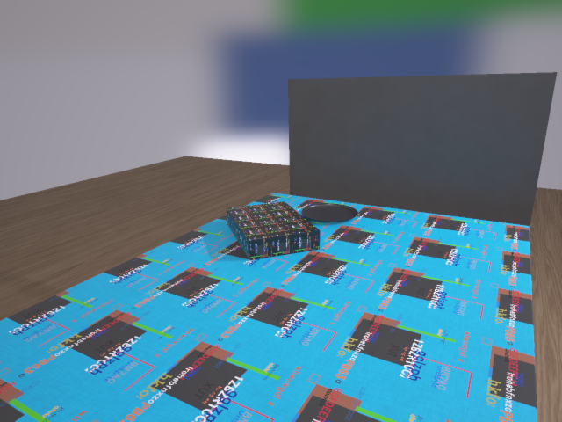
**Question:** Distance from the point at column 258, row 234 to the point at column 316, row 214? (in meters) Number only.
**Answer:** 0.32

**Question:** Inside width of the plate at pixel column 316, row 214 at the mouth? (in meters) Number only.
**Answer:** 0.16

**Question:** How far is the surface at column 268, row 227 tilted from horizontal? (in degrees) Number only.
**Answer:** 0

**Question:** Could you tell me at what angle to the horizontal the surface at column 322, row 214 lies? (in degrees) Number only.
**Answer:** 2

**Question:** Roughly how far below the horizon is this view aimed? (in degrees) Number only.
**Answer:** 18

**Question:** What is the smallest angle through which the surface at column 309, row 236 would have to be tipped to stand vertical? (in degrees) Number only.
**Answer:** 1

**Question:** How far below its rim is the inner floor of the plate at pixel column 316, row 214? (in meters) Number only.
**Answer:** 0.01

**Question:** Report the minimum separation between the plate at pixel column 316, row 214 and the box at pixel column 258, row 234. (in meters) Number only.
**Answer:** 0.04

